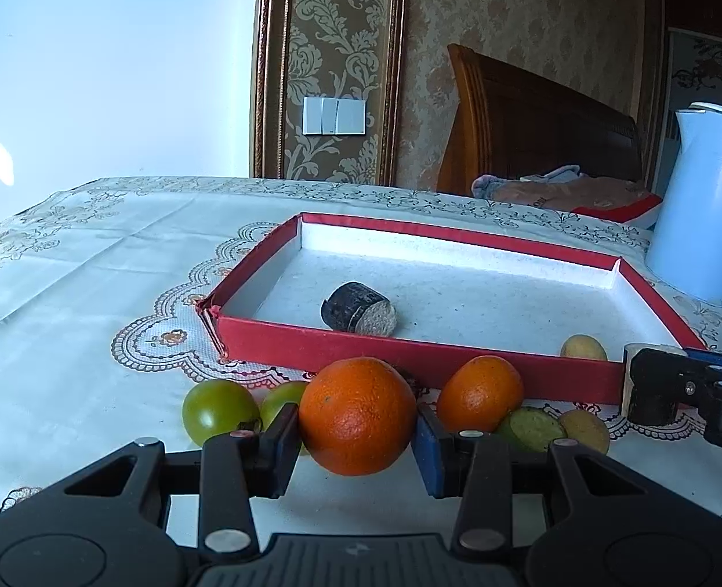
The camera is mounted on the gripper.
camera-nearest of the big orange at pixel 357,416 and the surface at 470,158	the big orange at pixel 357,416
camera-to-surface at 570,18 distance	1504 millimetres
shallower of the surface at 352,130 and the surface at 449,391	the surface at 449,391
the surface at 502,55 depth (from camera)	1323 millimetres
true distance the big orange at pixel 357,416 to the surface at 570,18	2110 millimetres
